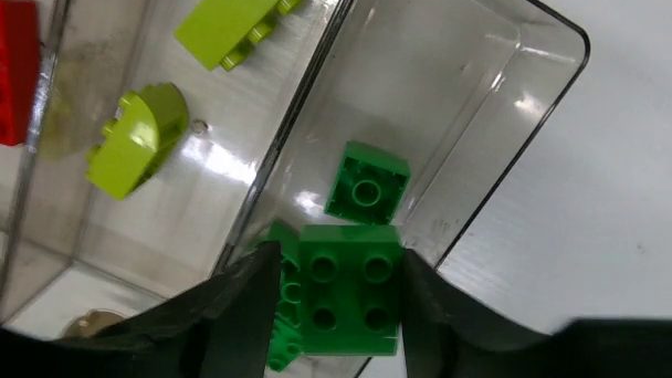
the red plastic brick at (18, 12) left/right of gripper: left
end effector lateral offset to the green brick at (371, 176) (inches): right 0.5
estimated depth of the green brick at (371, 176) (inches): 7.7
